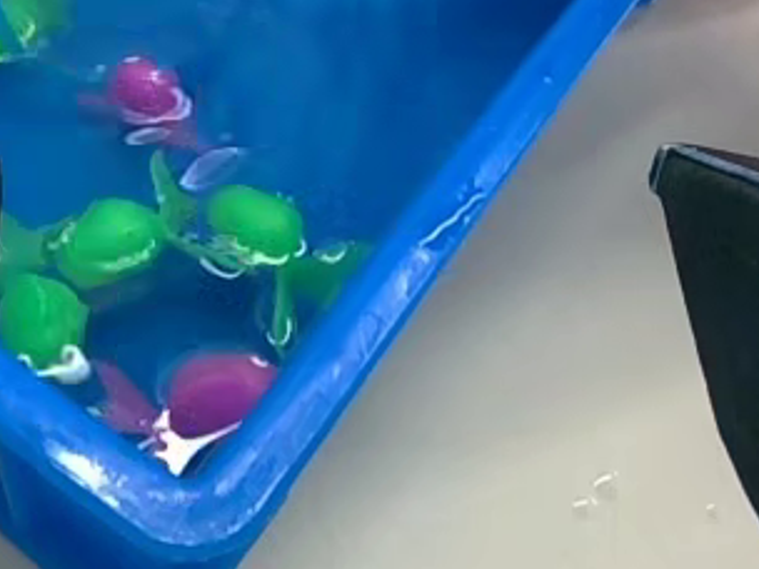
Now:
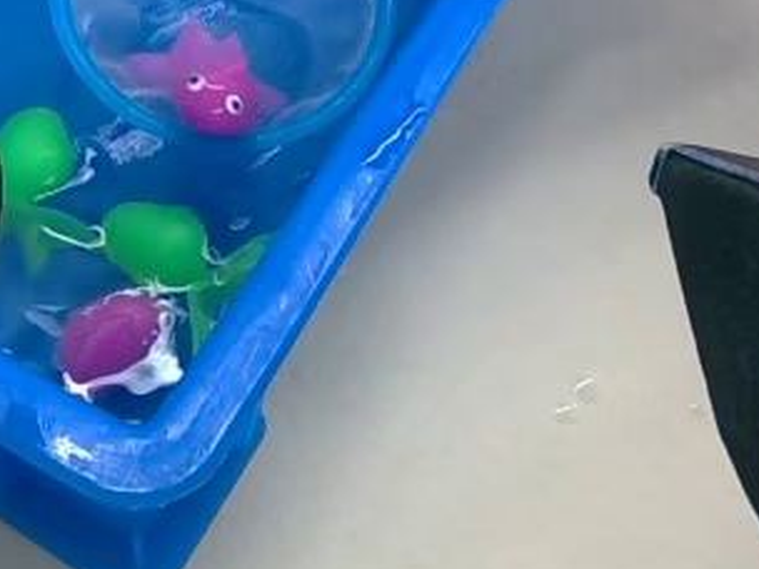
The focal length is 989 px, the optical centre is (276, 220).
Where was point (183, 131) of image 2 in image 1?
moved
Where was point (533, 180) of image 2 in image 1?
[569, 272]
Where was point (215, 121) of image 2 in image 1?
moved
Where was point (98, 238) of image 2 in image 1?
moved
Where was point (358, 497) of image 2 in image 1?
out of view
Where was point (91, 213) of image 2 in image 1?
moved
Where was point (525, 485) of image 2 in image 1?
out of view
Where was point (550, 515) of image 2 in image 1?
out of view
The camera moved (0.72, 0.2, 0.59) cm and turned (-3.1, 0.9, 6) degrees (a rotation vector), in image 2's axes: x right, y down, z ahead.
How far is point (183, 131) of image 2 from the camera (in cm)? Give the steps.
Same point in image 1: it moved, so can't triangulate
Estimated depth ~ 21.6 cm
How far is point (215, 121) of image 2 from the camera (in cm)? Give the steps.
Same point in image 1: it moved, so can't triangulate
Estimated depth ~ 21.4 cm
